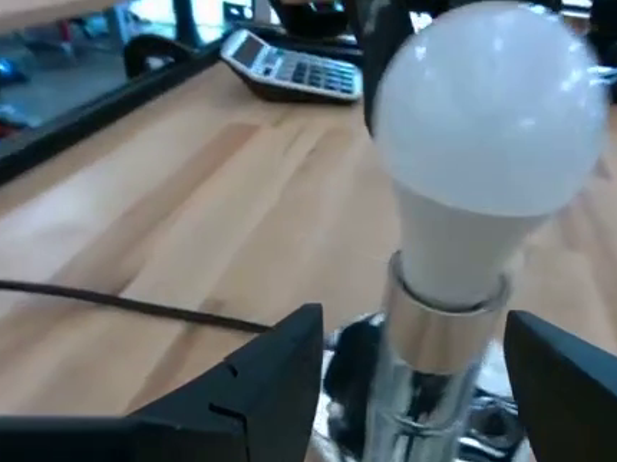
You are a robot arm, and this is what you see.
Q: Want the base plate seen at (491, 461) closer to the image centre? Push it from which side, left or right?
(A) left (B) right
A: (B)
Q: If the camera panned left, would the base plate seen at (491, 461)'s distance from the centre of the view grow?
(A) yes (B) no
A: (A)
